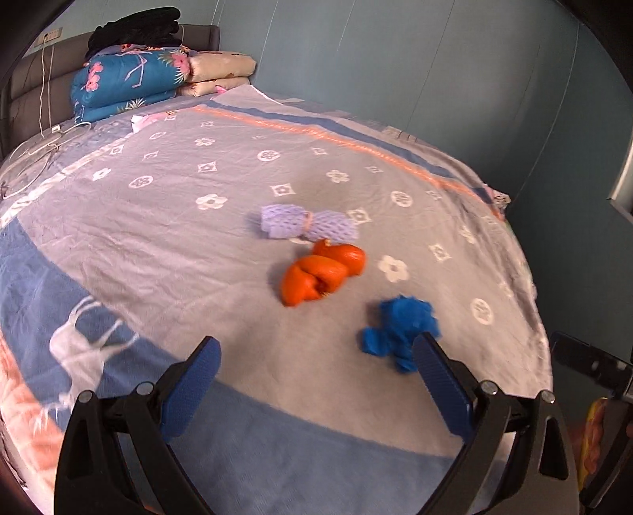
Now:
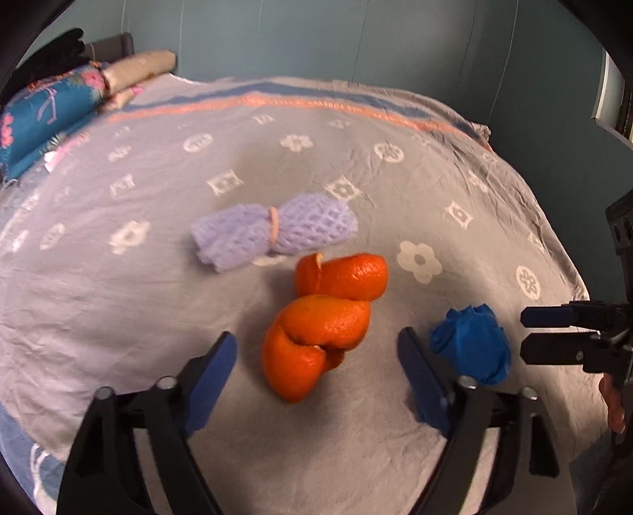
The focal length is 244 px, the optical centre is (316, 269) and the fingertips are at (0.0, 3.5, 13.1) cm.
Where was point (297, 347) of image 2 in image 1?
[304, 273]
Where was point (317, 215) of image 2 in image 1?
[334, 223]
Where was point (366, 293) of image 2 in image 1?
[348, 266]
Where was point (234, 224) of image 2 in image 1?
[286, 213]
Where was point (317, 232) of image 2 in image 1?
[331, 232]
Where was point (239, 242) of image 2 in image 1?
[287, 223]
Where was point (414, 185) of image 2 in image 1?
[411, 225]
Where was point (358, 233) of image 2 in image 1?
[358, 241]
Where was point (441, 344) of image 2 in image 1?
[385, 307]
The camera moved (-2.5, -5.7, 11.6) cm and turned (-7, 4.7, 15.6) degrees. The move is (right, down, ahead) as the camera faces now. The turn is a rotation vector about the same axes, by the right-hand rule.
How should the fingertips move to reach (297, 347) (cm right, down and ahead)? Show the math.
Same point in image 1: (304, 273)
Lens distortion: small
With the camera's turn undone = (304, 273) rotated by (7, -4.7, -15.6) degrees = (281, 249)
Disparity in y = 249 - 347 = -98 px
Pixels from centre = 249 - 269 = -20 px
Depth = (focal length · move down - pixels from centre · move ahead) / disparity = (244 · (-5.7) - (-20) · 11.6) / (-98) = (-1390.8 - (-232)) / (-98) = -1158.8 / (-98) = 11.8 cm
Right of the camera ≈ -1.0 cm
Down from the camera ≈ 3.9 cm
Offset = (right, down, depth) - fingertips = (-1.0, 3.9, 11.8) - (0.0, 3.5, 13.1) = (-1.0, 0.4, -1.3) cm
Between the fingers? yes
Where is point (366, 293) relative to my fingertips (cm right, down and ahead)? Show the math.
Same point in image 1: (348, 266)
Lens distortion: small
With the camera's turn undone = (348, 266) rotated by (7, -4.7, -15.6) degrees = (322, 231)
Disparity in y = 231 - 293 = -62 px
Pixels from centre = 231 - 269 = -38 px
Depth = (focal length · move down - pixels from centre · move ahead) / disparity = (244 · (-5.7) - (-38) · 11.6) / (-62) = (-1390.8 - (-440.8)) / (-62) = -950 / (-62) = 15.3 cm
Right of the camera = (x - centre x) · depth / focal length = (366 - 316) · 15.3 / 244 = 3.1 cm
Down from the camera = (y - centre y) · depth / focal length = (293 - 269) · 15.3 / 244 = 1.5 cm
Offset = (right, down, depth) - fingertips = (3.1, 1.5, 15.3) - (0.0, 3.5, 13.1) = (3.1, -2.0, 2.2) cm
Between the fingers? no
